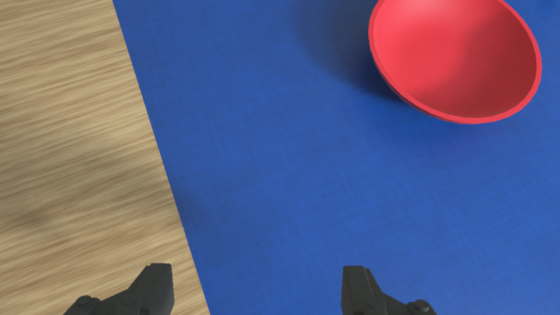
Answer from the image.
Determine whether the spot at (x=10, y=228) is positioned farther from the camera than the bowl seen at (x=456, y=57).
[1] No
[2] Yes
Answer: 1
The spot at (x=499, y=262) closer than the spot at (x=235, y=5)?
[1] No
[2] Yes
Answer: 2
So how far away from us is the spot at (x=359, y=144) in this picture?
[1] 0.72 meters
[2] 0.41 meters
[3] 1.26 meters
[4] 0.24 meters
Answer: 4
Work out how far the spot at (x=353, y=62) is from the camera's viewpoint.
[1] 0.26 meters
[2] 0.48 meters
Answer: 1
The bowl seen at (x=456, y=57) and the spot at (x=10, y=228): distance?
[1] 0.27 meters
[2] 0.46 meters
[3] 0.78 meters
Answer: 1
Range to the spot at (x=78, y=227)?
[1] 0.14 meters
[2] 0.21 meters
[3] 0.30 meters
[4] 0.44 meters
Answer: 2
From where this photo was taken, how far away is the spot at (x=290, y=75)?
[1] 0.25 meters
[2] 0.13 meters
Answer: 1
